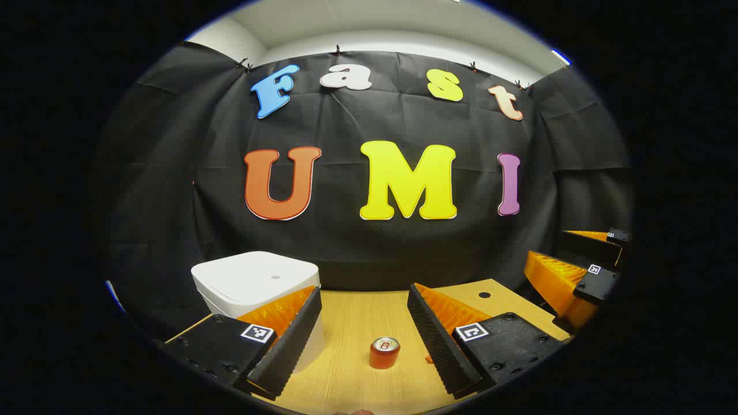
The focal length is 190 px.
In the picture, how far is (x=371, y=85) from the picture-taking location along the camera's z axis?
0.473m

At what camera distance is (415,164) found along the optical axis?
49.4cm

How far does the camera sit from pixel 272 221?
507mm

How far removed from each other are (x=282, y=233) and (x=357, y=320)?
14.38 inches

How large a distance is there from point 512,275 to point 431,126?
0.708 meters

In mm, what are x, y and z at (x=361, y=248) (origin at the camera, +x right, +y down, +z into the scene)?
(-17, 119, 512)

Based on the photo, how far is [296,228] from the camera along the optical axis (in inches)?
20.05

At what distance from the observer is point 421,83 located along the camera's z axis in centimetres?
44.9

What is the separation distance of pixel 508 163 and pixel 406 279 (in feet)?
1.864

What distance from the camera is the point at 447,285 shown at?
53.3 centimetres

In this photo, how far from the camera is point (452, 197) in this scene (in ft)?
1.647

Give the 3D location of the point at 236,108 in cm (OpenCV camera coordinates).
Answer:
(-53.3, -47.6, 49.0)

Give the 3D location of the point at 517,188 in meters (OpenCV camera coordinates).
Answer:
(0.523, -0.093, 0.483)

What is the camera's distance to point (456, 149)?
493 millimetres

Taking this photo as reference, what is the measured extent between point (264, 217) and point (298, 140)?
286 millimetres

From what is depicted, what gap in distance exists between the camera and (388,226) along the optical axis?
0.505 metres

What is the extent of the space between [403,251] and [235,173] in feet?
2.036

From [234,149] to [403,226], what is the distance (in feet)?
2.133
